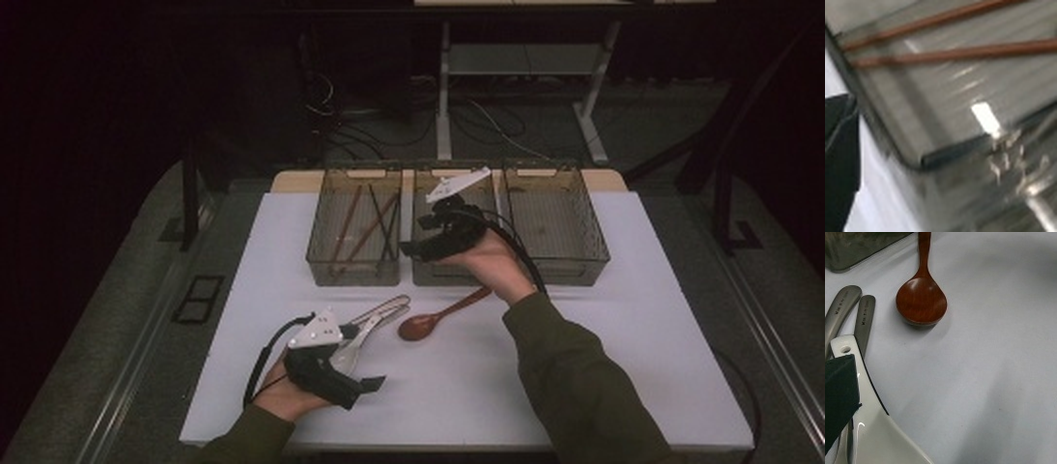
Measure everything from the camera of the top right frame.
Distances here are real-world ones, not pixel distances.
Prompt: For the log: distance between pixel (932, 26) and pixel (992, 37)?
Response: roughly 3.8 cm

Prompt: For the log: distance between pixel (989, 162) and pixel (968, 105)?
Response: roughly 9.4 cm

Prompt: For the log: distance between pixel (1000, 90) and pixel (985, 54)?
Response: roughly 2.6 cm

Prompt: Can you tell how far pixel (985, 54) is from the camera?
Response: roughly 26.9 cm

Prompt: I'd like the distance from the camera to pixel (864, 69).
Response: roughly 27.3 cm

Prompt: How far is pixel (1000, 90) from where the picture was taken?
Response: roughly 25.7 cm

